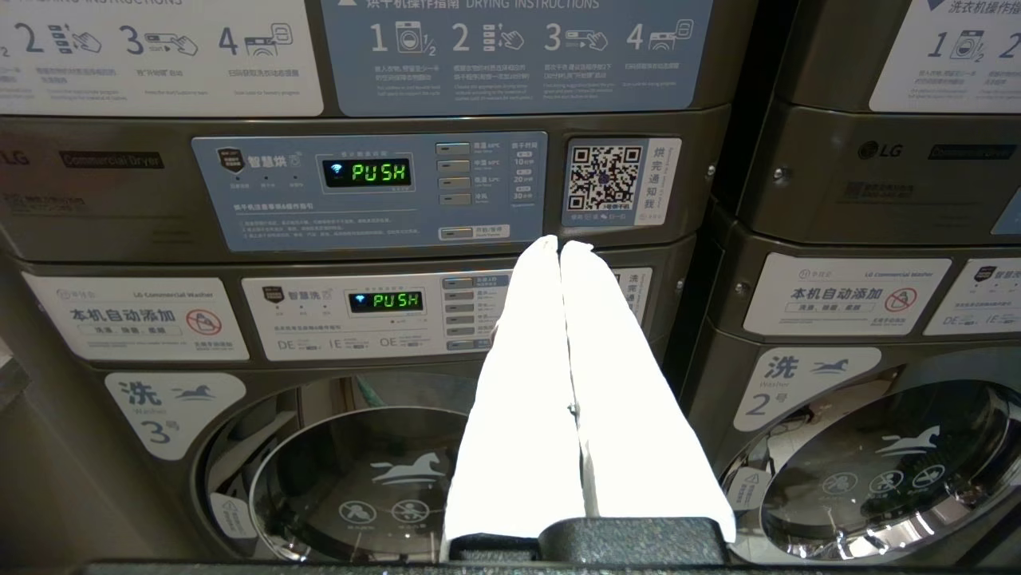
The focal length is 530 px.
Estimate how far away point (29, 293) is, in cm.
53.7
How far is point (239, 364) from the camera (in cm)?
55.8
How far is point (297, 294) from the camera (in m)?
0.502
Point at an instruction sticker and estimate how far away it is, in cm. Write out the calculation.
Position in the image: (824, 296)
Edge pixels: (755, 293), (928, 299)
Size in pixels = √((928 - 755)² + (299 - 293)²) = 173 px
Real size ≈ 19.2 cm
Depth = focal length · real size / size in pixels = 530 · 19.2 / 173 = 58.8 cm
